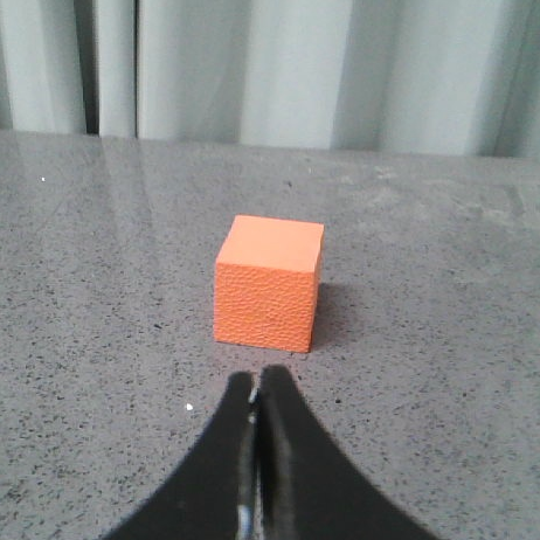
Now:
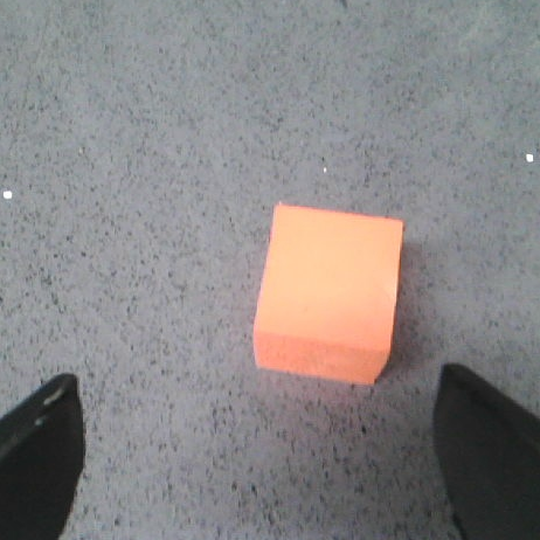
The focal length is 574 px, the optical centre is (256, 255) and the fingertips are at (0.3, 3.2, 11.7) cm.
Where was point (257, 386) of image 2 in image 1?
[214, 351]
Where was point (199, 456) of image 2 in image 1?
[160, 388]
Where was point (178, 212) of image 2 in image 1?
[161, 263]
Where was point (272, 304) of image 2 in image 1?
[230, 251]
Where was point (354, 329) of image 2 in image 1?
[289, 262]
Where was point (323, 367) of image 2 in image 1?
[267, 323]
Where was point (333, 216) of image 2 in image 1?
[276, 220]
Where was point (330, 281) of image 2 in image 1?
[272, 243]
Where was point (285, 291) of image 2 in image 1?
[240, 246]
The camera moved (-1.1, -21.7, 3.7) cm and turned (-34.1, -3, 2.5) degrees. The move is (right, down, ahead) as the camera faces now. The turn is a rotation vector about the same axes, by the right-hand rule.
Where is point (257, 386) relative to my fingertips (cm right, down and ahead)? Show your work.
Match in image 1: (214, 351)
Lens distortion: small
Corrected for the turn = (214, 351) rotated by (34.1, 3, -2.5) degrees = (239, -6)
Shift in y = -6 - 386 = -392 px
Pixels from centre = -6 - 255 = -261 px
Depth = (focal length * move down - pixels from centre * move ahead) / shift = (574 * (-21.7) - (-261) * 3.7) / (-392) = (-12455.8 - (-965.7)) / (-392) = -11490.1 / (-392) = 29.3 cm
Right of the camera = (x - centre x) * depth / focal length = (257 - 256) * 29.3 / 574 = 0.1 cm
Down from the camera = (y - centre y) * depth / focal length = (386 - 255) * 29.3 / 574 = 6.7 cm
Offset = (right, down, depth) - fingertips = (0.1, 6.7, 29.3) - (0.3, 3.2, 11.7) = (-0.2, 3.5, 17.6) cm
Between the fingers? no
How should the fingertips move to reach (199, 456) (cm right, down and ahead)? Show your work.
Match in image 1: (160, 388)
Lens distortion: small
Corrected for the turn = (160, 388) rotated by (34.1, 3, -2.5) degrees = (186, 38)
Shift in y = 38 - 456 = -418 px
Pixels from centre = 38 - 255 = -217 px
Depth = (focal length * move down - pixels from centre * move ahead) / shift = (574 * (-21.7) - (-217) * 3.7) / (-418) = (-12455.8 - (-802.9)) / (-418) = -11652.9 / (-418) = 27.9 cm
Right of the camera = (x - centre x) * depth / focal length = (199 - 256) * 27.9 / 574 = -2.8 cm
Down from the camera = (y - centre y) * depth / focal length = (456 - 255) * 27.9 / 574 = 9.8 cm
Offset = (right, down, depth) - fingertips = (-2.8, 9.8, 27.9) - (0.3, 3.2, 11.7) = (-3.1, 6.6, 16.2) cm
Between the fingers? no
